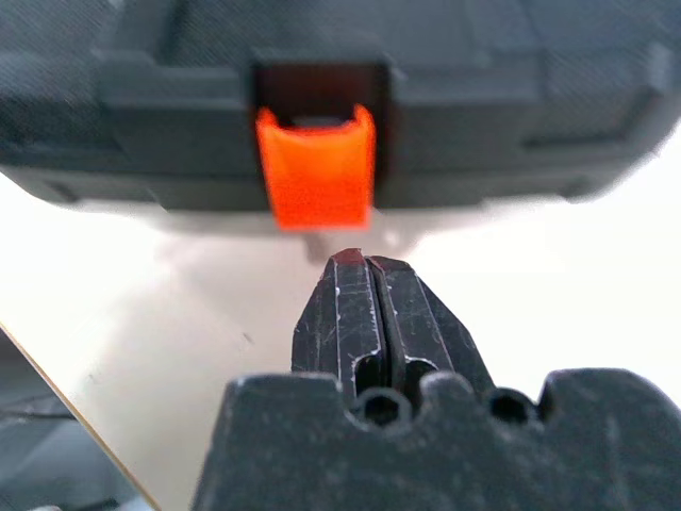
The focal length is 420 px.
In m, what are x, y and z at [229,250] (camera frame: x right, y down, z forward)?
(-0.038, -0.001, 0.152)

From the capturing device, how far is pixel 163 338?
0.138 m

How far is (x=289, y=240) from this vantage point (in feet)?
0.503

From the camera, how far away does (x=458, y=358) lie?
0.208 ft

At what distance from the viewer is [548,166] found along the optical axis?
0.363ft

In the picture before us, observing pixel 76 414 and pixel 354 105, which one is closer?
pixel 354 105

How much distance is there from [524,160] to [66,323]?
15.0 centimetres

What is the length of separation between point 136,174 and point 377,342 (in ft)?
0.268

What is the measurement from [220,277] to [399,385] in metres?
0.098

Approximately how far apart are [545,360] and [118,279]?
14.6 cm

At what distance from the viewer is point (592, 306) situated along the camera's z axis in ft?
0.463

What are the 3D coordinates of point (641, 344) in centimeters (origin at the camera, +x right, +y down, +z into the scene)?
(10.0, 2.9, 13.6)

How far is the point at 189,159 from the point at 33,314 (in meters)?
0.088

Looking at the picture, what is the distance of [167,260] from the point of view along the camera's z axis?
151mm

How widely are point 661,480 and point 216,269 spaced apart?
132 mm

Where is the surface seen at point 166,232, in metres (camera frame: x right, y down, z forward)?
(-0.063, -0.008, 0.156)

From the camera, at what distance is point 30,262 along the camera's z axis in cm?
15.1

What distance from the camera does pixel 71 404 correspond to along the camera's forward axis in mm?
129

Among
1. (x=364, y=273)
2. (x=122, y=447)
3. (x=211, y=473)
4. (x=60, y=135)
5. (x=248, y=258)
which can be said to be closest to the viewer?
(x=211, y=473)

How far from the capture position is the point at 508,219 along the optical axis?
0.152 metres

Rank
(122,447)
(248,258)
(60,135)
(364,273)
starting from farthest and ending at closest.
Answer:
1. (248,258)
2. (122,447)
3. (60,135)
4. (364,273)

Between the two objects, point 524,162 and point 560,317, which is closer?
point 524,162
